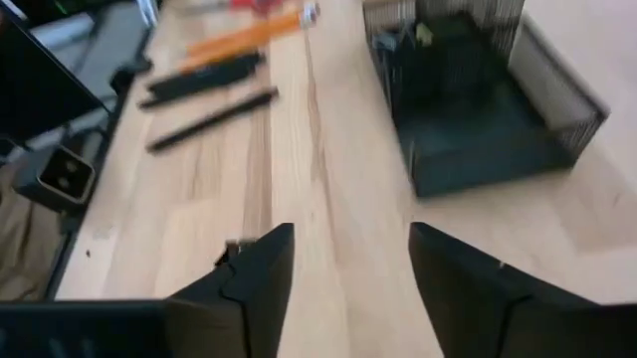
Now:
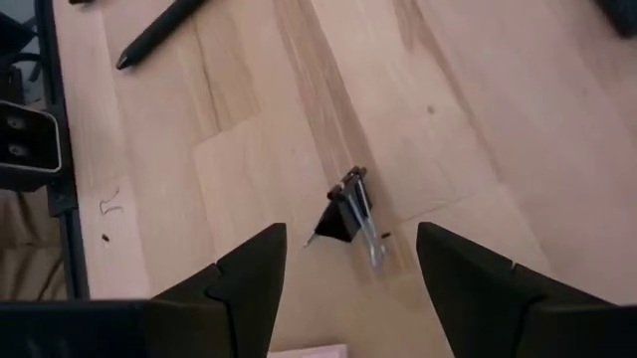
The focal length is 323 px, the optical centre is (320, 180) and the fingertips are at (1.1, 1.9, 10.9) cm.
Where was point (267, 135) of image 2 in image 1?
[217, 212]
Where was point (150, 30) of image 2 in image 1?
[173, 133]
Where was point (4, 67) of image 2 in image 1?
[81, 133]
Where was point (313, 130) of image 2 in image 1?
[244, 215]
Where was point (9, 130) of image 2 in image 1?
[65, 169]
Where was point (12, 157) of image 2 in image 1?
[58, 185]
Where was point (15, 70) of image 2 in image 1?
[85, 136]
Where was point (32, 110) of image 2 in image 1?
[83, 162]
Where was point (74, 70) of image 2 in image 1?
[120, 144]
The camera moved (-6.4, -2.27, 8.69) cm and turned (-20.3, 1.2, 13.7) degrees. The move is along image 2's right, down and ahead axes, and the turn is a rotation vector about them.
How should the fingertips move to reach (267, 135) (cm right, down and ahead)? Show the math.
In image 1: (217, 212)
Lens distortion: small
Corrected for the turn = (217, 212) rotated by (20.3, -1.2, -13.7) degrees = (205, 122)
Parallax in x = 205 − 267 = -62 px
Pixels from centre = 205 − 320 = -115 px
Depth = (focal length × move right − pixels from centre × move ahead) / parallax = (323 × (-6.4) − (-115) × 8.69) / (-62) = (-2067.2 − (-999.35)) / (-62) = -1067.85 / (-62) = 17.2 cm
Right of the camera = (x − centre x) × depth / focal length = (267 − 320) × 17.2 / 323 = -2.8 cm
Down from the camera = (y − centre y) × depth / focal length = (135 − 180) × 17.2 / 323 = -2.4 cm
From the fingertips = (right, down, depth) − fingertips = (-2.8, -2.4, 17.2) − (1.1, 1.9, 10.9) = (-3.9, -4.3, 6.3) cm
Between the fingers? no
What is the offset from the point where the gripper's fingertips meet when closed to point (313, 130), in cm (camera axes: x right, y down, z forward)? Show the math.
In image 1: (244, 215)
Lens distortion: small
Corrected for the turn = (244, 215) rotated by (20.3, -1.2, -13.7) degrees = (232, 118)
Parallax in x = 232 − 313 = -81 px
Pixels from centre = 232 − 320 = -88 px
Depth = (focal length × move right − pixels from centre × move ahead) / parallax = (323 × (-6.4) − (-88) × 8.69) / (-81) = (-2067.2 − (-764.72)) / (-81) = -1302.48 / (-81) = 16.1 cm
Right of the camera = (x − centre x) × depth / focal length = (313 − 320) × 16.1 / 323 = -0.3 cm
Down from the camera = (y − centre y) × depth / focal length = (130 − 180) × 16.1 / 323 = -2.5 cm
From the fingertips = (right, down, depth) − fingertips = (-0.3, -2.5, 16.1) − (1.1, 1.9, 10.9) = (-1.4, -4.4, 5.2) cm
Between the fingers? no
